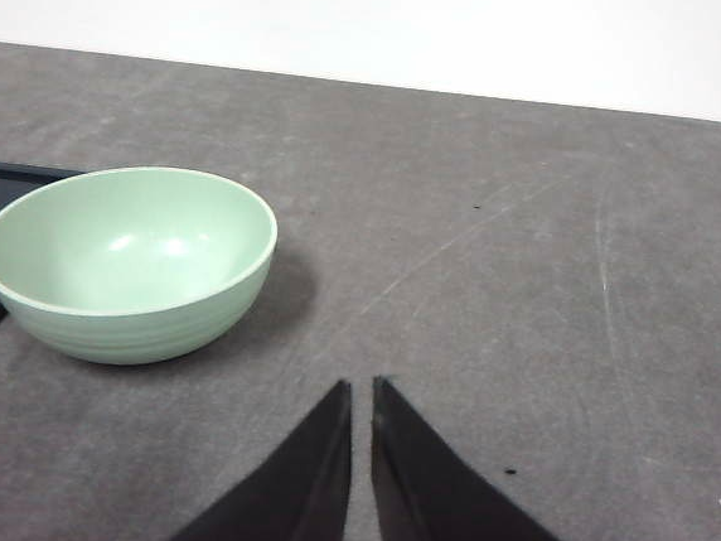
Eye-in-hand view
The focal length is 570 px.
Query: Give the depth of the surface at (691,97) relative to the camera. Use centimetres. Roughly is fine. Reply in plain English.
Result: The z-distance from the camera to the surface at (691,97) is 67 centimetres.
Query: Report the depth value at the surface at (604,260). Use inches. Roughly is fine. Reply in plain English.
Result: In this image, the depth of the surface at (604,260) is roughly 16 inches.
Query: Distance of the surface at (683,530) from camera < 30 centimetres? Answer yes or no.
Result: Yes.
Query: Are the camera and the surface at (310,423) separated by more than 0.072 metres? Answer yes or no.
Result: Yes.
